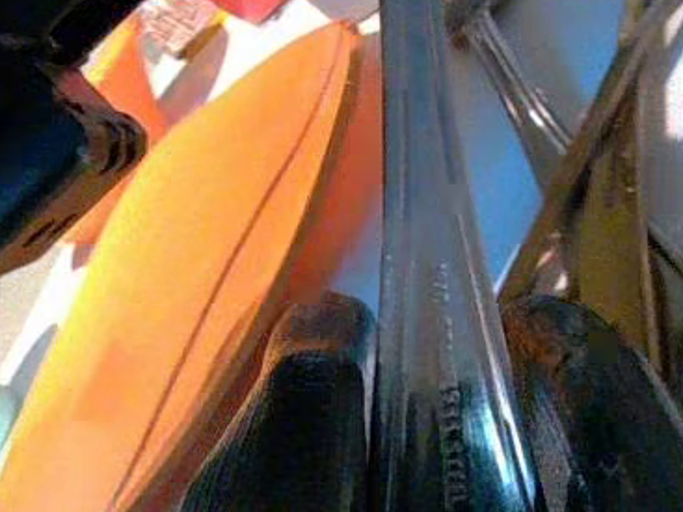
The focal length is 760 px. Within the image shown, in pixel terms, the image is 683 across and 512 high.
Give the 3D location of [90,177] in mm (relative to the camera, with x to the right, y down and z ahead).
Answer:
(-33, -10, 101)

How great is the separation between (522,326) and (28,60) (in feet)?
0.223

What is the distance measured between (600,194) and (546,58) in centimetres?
4.9

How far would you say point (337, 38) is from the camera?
0.728 feet

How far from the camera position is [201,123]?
31.9 cm

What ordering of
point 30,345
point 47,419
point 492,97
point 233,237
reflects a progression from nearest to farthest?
point 492,97, point 233,237, point 47,419, point 30,345

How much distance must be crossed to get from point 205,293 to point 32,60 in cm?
12.1

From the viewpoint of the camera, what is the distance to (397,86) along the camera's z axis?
9.6 centimetres

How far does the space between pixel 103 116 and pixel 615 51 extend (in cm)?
8.8

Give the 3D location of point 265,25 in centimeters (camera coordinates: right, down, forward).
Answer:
(-3.9, -11.9, 38.9)

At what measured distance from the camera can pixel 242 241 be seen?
0.654 ft

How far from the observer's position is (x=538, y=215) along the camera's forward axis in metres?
0.125

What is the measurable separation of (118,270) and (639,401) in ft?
0.938

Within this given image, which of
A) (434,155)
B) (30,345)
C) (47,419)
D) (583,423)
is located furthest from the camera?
(30,345)

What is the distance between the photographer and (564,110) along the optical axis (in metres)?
0.140

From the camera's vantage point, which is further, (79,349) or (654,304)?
(79,349)

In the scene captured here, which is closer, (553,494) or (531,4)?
(553,494)

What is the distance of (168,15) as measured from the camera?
1.616 feet

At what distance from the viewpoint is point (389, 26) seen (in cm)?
9.9

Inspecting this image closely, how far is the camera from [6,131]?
0.093m

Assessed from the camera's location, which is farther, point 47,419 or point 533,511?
point 47,419

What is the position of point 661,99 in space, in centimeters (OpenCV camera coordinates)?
(5.4, -2.6, 12.3)
